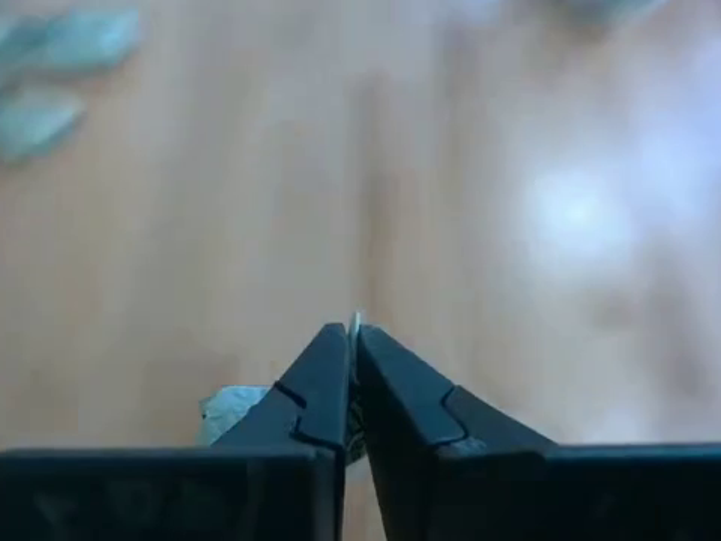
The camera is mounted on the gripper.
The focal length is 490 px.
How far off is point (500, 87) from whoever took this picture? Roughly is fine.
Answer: Approximately 0.27 m.
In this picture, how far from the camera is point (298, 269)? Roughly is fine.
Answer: Roughly 0.18 m from the viewpoint.
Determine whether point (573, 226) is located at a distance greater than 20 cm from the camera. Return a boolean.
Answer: true
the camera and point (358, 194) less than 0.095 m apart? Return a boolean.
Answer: false
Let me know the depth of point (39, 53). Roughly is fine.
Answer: That's 0.16 m.
